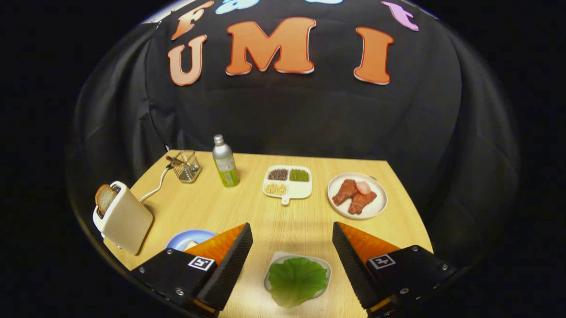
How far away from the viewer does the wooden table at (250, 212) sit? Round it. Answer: Estimated at 0.42 m.
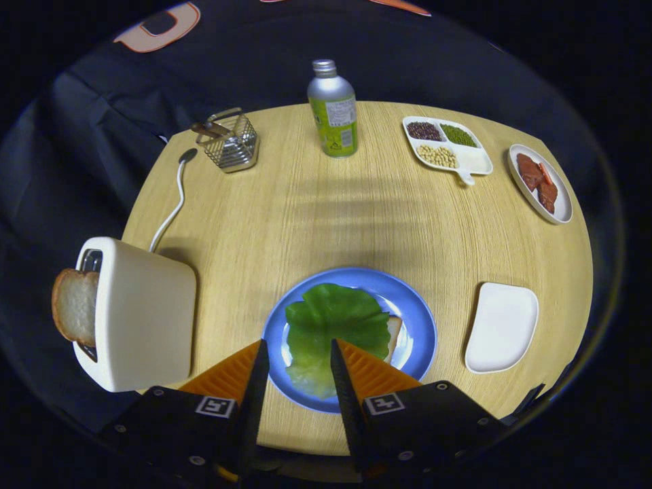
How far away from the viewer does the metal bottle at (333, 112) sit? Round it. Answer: Estimated at 0.25 m.
